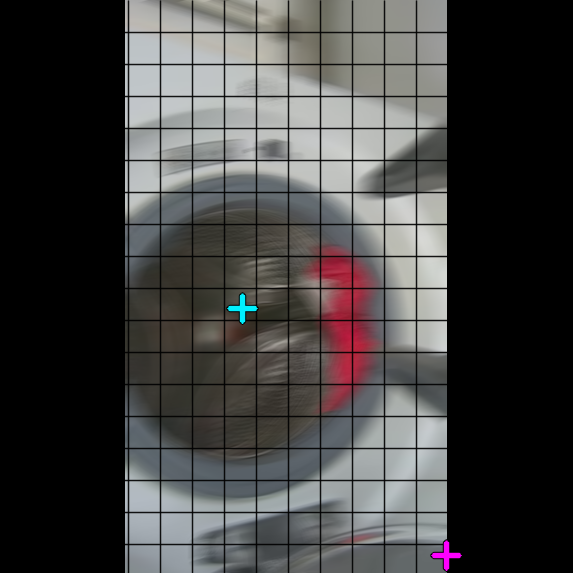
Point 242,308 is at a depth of 777mm.
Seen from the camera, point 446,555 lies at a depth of 259mm.
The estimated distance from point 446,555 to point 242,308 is 575mm.
